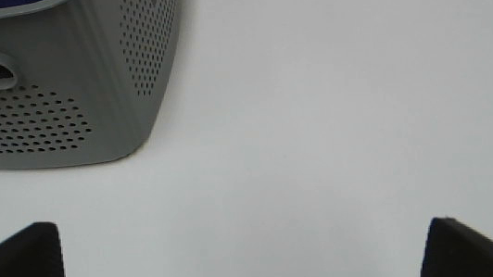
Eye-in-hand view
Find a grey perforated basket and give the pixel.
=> 123,69
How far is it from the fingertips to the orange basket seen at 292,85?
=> Not in the image
